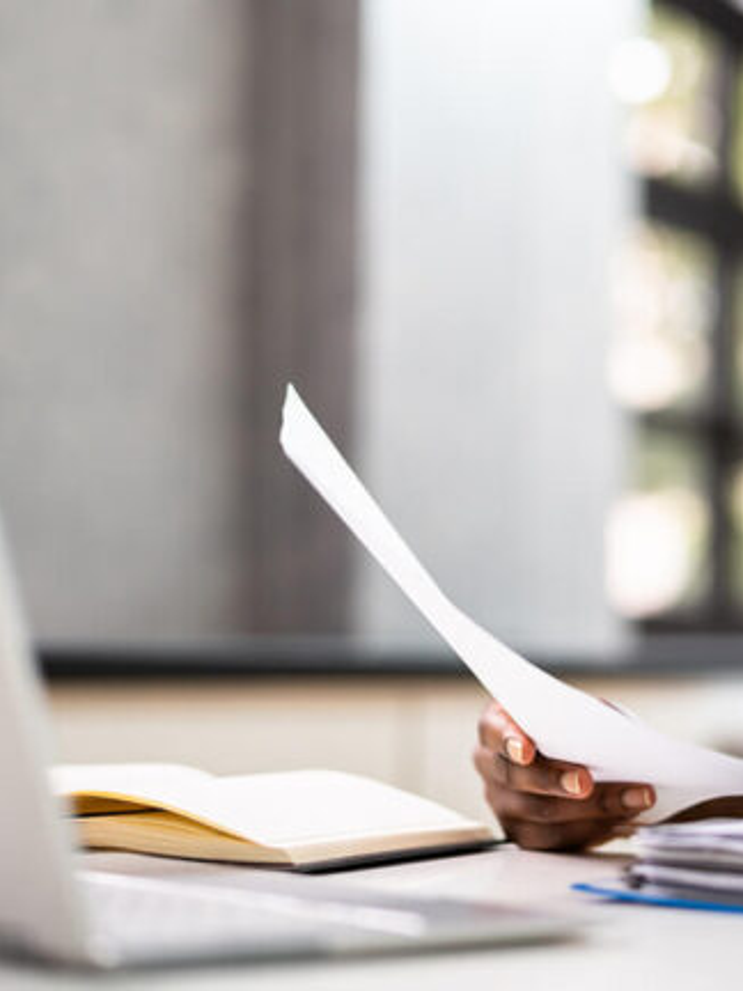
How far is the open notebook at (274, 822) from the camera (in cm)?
105.6
